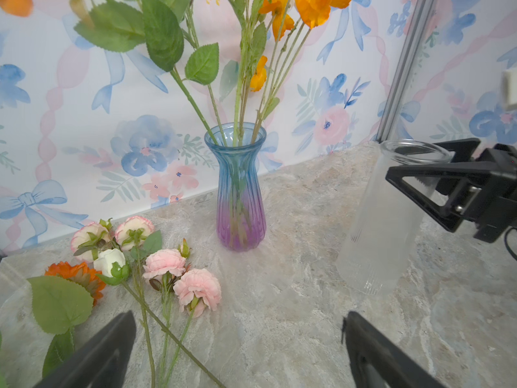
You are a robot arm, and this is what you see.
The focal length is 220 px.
- left/right distance from the fingertips to the orange sunflower seen at (x=80, y=274)
(Unit: mm)
= 257 to the left
- fingers to the broad leaf seen at (x=60, y=299) how far
(Unit: mm)
= 360
- how much to nudge the hand left or right for the carnation stem seen at (x=138, y=298)
(Unit: mm)
= 168 to the left
- What is the projected distance from the fingertips to the carnation stem seen at (x=138, y=298) along the approach direction? (Unit: mm)
= 204
